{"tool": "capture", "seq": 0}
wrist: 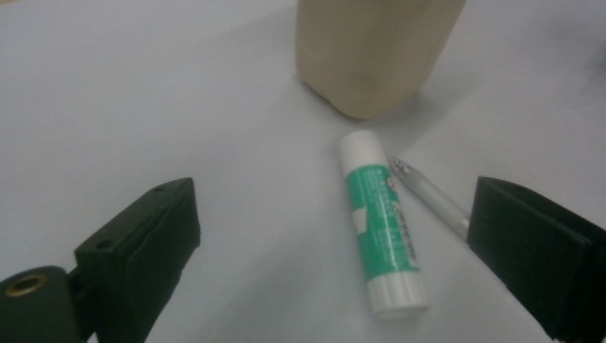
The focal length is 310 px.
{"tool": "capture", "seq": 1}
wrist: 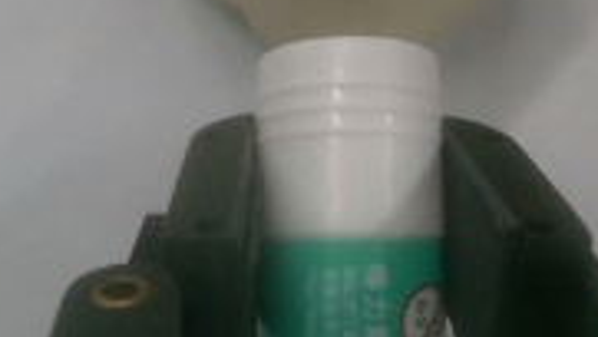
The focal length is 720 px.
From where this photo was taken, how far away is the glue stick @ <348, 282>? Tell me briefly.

Roughly 0.079 m.

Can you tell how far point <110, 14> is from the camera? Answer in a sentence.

The camera is 0.176 m from point <110, 14>.

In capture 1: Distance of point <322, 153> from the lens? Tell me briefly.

Roughly 0.086 m.

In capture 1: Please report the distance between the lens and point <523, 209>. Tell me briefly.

Approximately 0.078 m.

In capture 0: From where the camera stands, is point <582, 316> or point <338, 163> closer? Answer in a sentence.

Point <582, 316> is nearer the lens.

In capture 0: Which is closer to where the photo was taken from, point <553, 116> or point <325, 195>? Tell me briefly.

Should be point <325, 195>.

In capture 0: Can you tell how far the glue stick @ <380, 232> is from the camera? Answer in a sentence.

It's 0.144 m away.

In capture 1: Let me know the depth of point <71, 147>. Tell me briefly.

0.160 m or so.

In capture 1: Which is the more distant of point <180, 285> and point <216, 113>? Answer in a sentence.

Point <216, 113> is farther.

